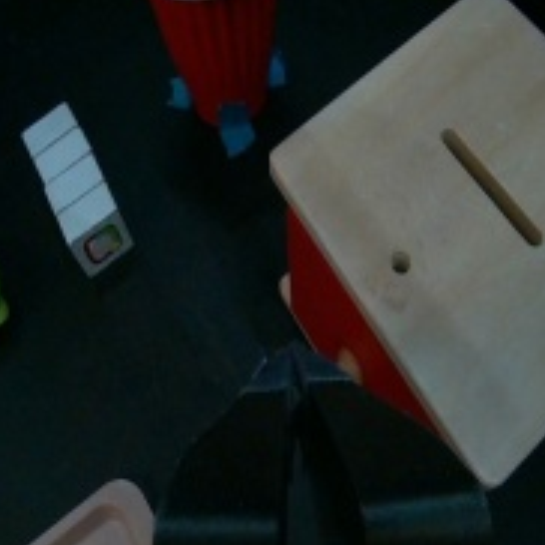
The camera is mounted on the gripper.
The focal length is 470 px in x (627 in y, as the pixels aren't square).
- distance from camera to the white block @ (79, 184) (cm): 30.6
- distance from camera to the spot at pixel (474, 241) (cm): 19.9
- distance from camera to the spot at pixel (205, 196) (cm): 34.1
- distance from camera to the spot at pixel (315, 25) (cm): 40.0
- distance from camera to the spot at pixel (271, 94) (cm): 37.3
- distance from camera to the spot at pixel (187, 52) (cm): 29.7
